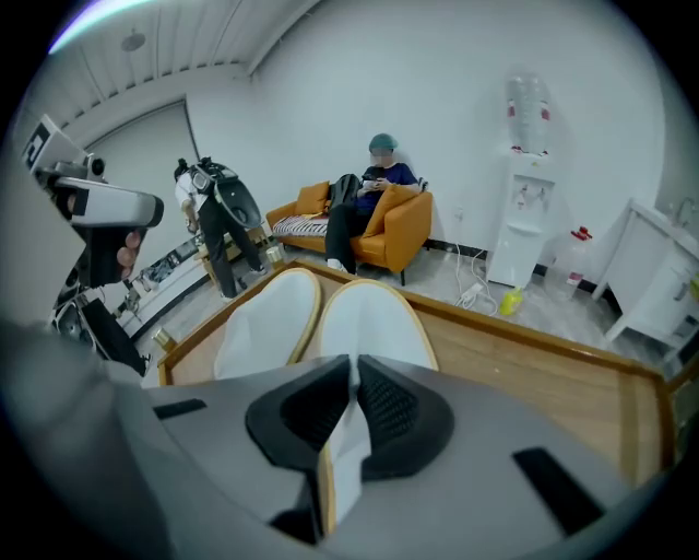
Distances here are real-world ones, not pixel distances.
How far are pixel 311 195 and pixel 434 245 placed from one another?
4.629 feet

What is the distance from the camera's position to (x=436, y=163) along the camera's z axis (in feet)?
3.296

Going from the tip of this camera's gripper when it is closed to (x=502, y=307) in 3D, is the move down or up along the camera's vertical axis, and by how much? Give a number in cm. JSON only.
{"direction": "down", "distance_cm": 13.5}

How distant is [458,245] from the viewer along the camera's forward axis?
1243 millimetres

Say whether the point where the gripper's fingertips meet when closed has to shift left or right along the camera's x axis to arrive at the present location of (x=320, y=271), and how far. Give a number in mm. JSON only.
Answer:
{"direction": "left", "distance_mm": 47}

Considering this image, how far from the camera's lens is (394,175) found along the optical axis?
1.110 meters

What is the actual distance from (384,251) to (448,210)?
69.1 cm

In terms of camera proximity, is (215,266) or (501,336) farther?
(215,266)

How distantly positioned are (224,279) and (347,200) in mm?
1303

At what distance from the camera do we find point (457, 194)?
1.037 meters

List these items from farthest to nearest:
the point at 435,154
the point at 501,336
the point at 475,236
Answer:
the point at 475,236
the point at 435,154
the point at 501,336

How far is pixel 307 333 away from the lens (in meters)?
0.173

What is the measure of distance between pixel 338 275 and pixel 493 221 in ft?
4.342

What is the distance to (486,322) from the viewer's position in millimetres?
144

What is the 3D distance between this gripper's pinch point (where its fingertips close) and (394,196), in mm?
934

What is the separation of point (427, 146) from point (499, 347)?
1381 millimetres

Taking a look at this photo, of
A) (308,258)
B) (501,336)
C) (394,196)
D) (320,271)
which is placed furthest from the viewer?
(308,258)

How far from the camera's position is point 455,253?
1.301 m

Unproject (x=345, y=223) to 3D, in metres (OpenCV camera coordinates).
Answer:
(-0.050, -0.323, 0.993)

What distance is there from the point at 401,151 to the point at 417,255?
88.7 centimetres

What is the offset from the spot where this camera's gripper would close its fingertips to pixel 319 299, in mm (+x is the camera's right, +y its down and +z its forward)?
(-38, -22, 102)

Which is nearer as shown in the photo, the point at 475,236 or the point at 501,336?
the point at 501,336

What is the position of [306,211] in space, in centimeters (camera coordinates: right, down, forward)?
(-54.1, -73.0, 176.3)

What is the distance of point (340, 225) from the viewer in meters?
0.962

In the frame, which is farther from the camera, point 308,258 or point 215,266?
point 308,258

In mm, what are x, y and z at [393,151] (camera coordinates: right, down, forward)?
(329, -1022, 1143)

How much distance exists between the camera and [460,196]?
1030 mm
